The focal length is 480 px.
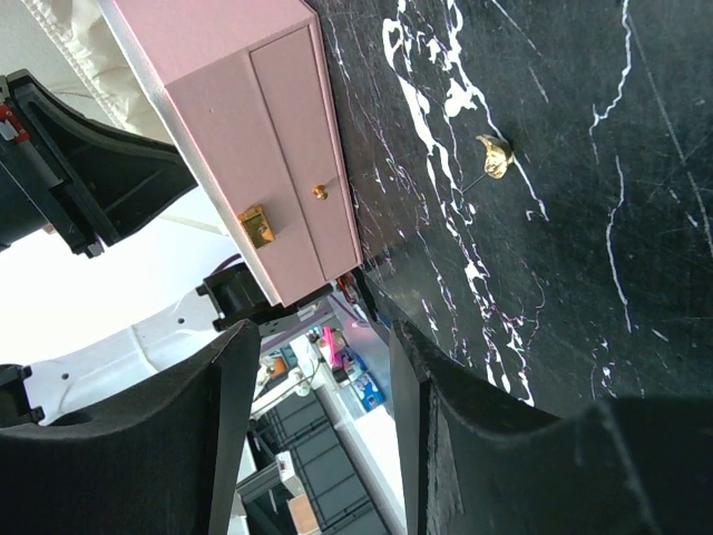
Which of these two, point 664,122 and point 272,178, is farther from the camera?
point 272,178

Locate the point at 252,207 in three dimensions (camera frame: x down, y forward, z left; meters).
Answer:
(-0.036, 0.291, 0.063)

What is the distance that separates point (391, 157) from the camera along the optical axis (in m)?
0.234

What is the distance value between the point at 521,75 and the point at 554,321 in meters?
0.089

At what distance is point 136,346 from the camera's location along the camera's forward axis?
48.3 centimetres

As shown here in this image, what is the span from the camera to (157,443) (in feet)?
0.219

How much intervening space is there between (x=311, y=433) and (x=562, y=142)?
2.818 metres

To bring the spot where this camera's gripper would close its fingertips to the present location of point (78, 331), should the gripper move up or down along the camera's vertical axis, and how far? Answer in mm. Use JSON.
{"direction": "down", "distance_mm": 89}

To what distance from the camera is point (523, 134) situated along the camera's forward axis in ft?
0.441

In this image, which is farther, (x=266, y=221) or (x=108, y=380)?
(x=108, y=380)

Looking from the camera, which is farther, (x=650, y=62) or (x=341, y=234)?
(x=341, y=234)

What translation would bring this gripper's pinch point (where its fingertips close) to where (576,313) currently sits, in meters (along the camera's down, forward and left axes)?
(-0.004, 0.009, -0.082)

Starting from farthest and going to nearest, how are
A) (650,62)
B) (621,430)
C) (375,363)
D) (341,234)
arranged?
(375,363) → (341,234) → (650,62) → (621,430)

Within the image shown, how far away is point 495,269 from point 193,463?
0.144 metres

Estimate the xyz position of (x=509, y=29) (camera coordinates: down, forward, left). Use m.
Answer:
(-0.058, 0.119, -0.037)

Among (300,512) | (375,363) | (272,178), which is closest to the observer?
(272,178)

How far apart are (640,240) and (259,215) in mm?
223

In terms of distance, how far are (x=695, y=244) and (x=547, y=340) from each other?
89mm

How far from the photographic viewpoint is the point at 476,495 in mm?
57

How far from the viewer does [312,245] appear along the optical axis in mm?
356

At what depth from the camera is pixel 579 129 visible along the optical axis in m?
0.115

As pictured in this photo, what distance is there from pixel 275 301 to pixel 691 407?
0.373 metres

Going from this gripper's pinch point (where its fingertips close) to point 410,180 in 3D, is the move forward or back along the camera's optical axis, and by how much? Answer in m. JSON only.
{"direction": "forward", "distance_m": 0.078}

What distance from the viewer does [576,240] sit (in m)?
0.137

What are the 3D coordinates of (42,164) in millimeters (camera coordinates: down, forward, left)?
(-57, 263, 175)

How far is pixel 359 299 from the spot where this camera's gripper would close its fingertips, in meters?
0.374

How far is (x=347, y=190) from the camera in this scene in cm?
33.0
